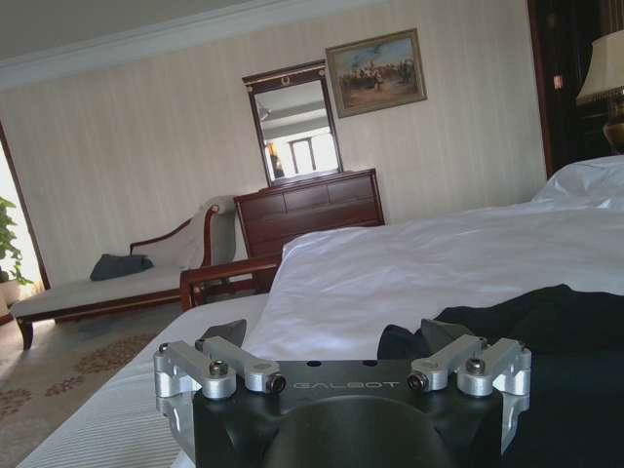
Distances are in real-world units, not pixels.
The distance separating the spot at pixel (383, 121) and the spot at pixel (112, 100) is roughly 2.47 meters.
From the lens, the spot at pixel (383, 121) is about 3.44 meters away.
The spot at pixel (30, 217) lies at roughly 3.66 meters from the camera.
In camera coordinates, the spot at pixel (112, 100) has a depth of 3.48 meters.
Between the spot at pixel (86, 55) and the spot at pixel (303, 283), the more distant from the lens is the spot at pixel (86, 55).
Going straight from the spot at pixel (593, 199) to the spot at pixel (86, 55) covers 3.95 meters.
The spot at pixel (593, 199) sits 1.23 meters from the camera.
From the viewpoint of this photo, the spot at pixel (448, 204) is 3.51 meters away.
